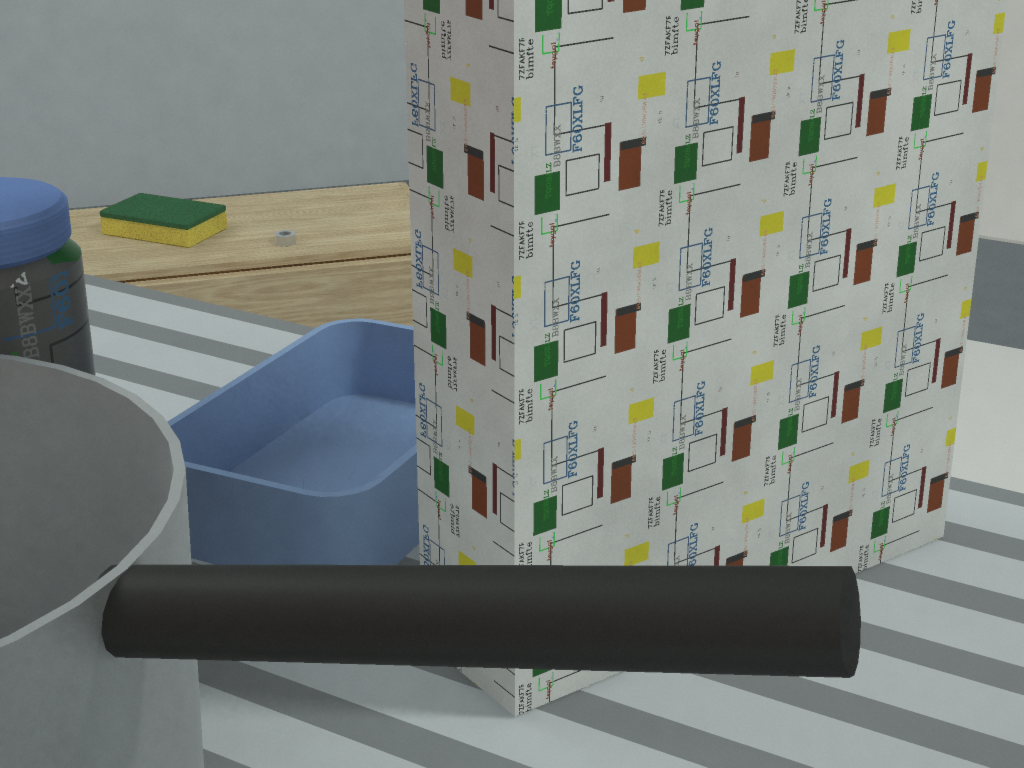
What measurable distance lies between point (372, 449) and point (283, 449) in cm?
3.8

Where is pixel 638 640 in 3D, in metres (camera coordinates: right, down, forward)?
(0.025, 0.051, 0.327)

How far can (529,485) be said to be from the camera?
19.34 inches

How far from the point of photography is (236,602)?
0.36m

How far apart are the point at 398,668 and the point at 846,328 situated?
189mm

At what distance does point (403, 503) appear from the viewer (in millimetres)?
607

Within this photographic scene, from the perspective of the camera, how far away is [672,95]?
0.47m

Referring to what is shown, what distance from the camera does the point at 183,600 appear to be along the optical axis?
1.205ft

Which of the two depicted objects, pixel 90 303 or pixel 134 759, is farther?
pixel 90 303

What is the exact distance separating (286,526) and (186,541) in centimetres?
16.2

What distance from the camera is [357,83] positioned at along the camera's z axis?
387.6cm

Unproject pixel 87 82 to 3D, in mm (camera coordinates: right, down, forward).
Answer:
(-958, -680, 3702)

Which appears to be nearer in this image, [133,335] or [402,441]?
[402,441]

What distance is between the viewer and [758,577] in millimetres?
322

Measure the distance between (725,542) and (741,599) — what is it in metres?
0.23

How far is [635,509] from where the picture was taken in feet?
1.71

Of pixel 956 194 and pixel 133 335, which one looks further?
pixel 133 335
